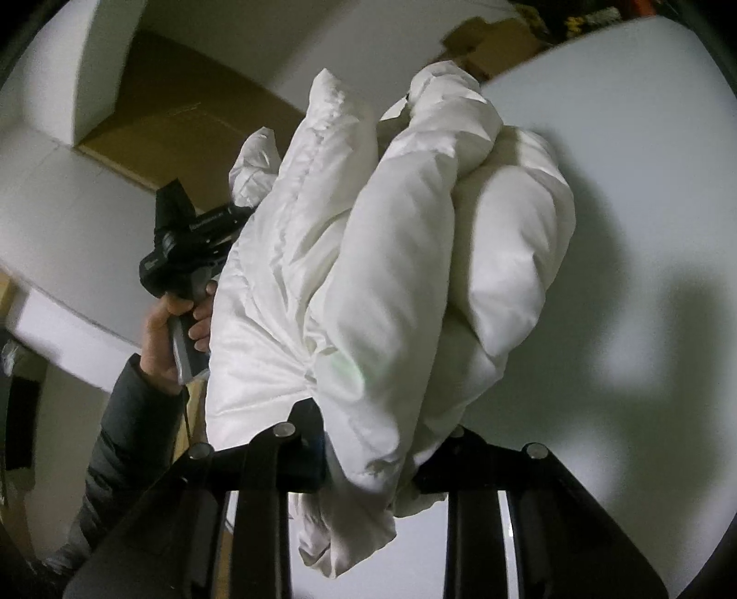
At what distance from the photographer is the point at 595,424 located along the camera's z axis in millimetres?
98

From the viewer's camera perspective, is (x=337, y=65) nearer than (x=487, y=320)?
No

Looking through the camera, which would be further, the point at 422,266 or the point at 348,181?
the point at 348,181

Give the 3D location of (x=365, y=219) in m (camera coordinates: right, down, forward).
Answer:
(0.000, -0.026, 0.080)

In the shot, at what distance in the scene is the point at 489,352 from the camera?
81 mm

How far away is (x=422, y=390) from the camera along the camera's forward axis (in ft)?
0.25

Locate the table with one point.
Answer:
(645, 230)

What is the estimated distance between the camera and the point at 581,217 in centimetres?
14.3

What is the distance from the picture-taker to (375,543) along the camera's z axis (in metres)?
0.08

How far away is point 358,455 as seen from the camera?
7.2cm

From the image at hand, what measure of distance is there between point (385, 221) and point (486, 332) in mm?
44

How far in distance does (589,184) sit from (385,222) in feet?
0.57

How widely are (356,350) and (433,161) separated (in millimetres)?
63

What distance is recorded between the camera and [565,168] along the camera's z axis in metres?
0.16

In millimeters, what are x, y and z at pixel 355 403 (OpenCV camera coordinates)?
(-3, 25, 70)

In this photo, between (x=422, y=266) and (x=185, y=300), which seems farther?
(x=185, y=300)

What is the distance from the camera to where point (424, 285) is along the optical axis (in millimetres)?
77

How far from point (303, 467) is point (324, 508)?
0.058 feet
